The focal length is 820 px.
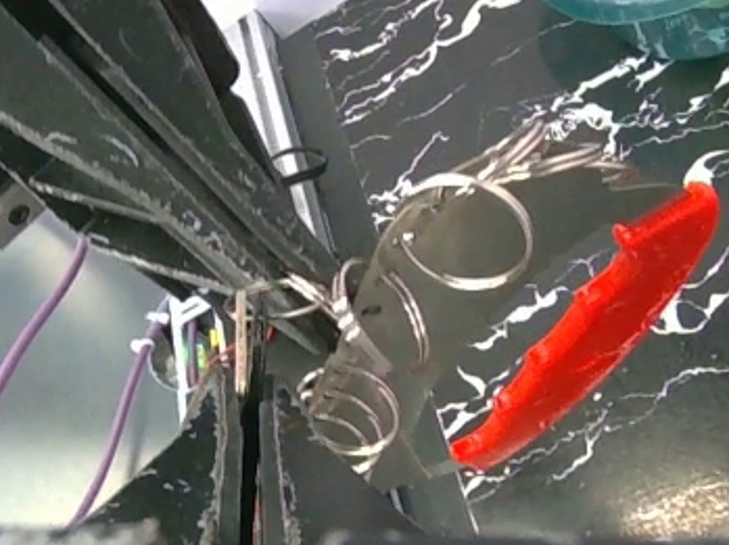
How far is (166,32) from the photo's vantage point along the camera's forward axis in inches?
5.79

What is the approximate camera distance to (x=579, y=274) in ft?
1.528

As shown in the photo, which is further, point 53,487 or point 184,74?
point 53,487

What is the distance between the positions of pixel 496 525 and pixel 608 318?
25.5 centimetres

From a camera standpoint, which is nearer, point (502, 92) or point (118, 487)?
point (118, 487)

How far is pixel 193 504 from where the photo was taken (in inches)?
3.35

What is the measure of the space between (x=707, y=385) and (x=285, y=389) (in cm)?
32.7

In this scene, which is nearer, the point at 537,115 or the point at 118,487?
the point at 118,487

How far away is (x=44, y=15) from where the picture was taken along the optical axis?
0.145 metres

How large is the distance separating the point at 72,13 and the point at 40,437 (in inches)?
21.00

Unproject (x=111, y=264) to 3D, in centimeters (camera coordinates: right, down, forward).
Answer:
(-21.1, -0.7, 66.5)

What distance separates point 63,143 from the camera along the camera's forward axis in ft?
0.470

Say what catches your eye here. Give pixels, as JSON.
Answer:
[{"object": "rings", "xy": [460, 230]}]

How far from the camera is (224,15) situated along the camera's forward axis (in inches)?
29.25

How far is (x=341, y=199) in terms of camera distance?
0.582m

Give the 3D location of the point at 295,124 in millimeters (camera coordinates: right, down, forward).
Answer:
(-56, -118, 649)

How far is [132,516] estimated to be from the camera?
3.16 inches

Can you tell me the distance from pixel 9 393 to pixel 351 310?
0.583 meters
